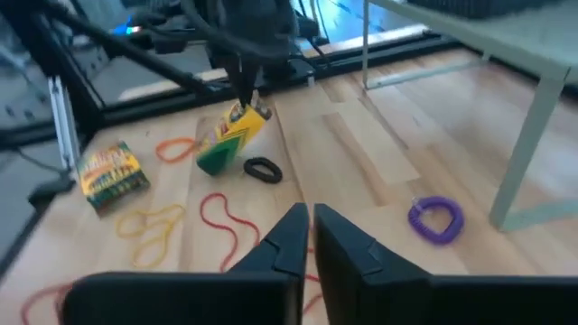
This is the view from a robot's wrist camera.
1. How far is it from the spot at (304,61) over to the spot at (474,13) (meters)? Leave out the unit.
0.350
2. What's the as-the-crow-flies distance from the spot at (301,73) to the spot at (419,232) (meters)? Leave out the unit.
0.368
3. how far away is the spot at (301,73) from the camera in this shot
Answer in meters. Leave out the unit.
0.540
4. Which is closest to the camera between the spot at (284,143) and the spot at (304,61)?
spot at (284,143)
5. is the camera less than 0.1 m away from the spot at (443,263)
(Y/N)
N
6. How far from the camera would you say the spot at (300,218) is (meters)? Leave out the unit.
0.089
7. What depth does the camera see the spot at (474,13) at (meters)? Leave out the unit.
0.247
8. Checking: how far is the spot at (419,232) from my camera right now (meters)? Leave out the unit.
0.271
